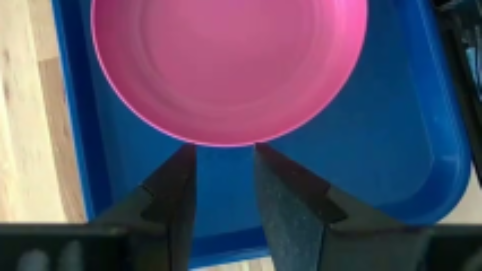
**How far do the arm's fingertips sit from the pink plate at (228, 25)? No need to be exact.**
25 cm

